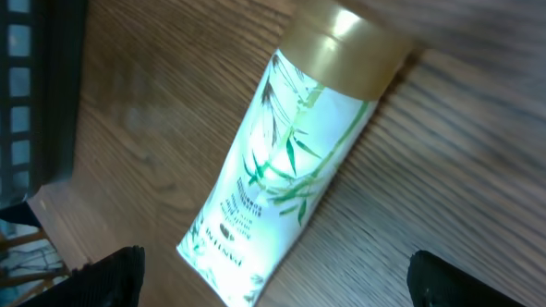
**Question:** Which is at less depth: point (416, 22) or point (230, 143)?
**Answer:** point (416, 22)

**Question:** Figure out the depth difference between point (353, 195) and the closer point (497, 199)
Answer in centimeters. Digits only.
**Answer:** 3.6

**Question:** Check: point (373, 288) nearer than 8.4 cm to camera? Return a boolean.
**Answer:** False

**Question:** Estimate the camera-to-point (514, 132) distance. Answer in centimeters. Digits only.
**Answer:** 11.6

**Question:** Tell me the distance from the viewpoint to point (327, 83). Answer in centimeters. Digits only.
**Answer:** 11.5

